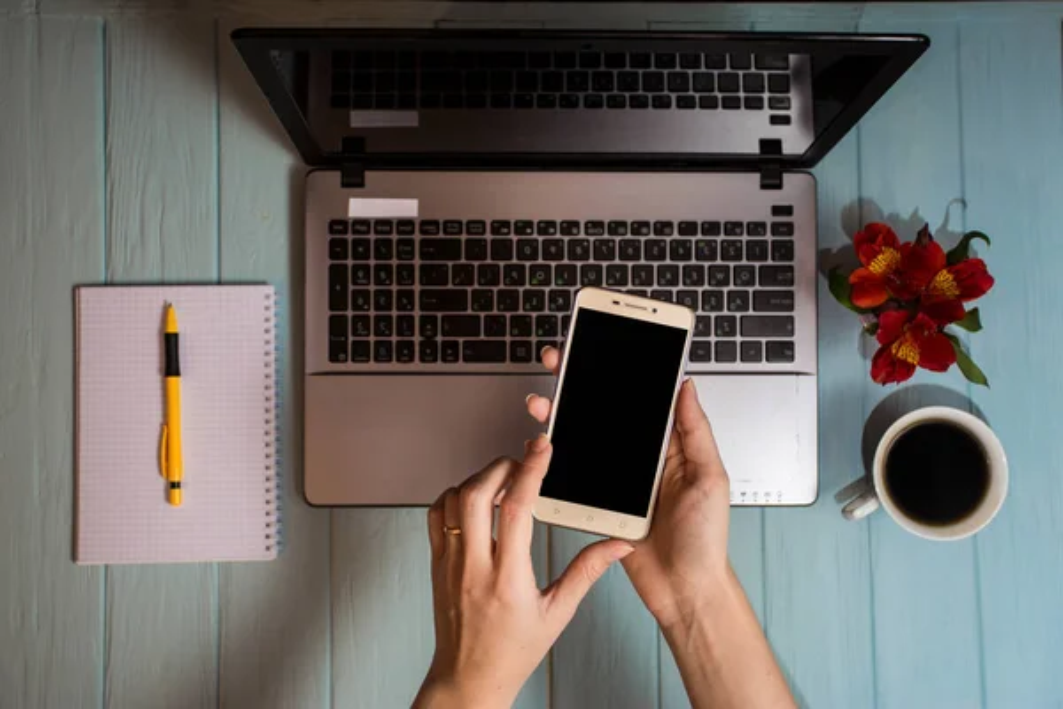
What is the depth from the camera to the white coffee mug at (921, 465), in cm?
73.8
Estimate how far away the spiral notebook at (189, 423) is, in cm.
79.5
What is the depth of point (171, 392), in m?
0.784
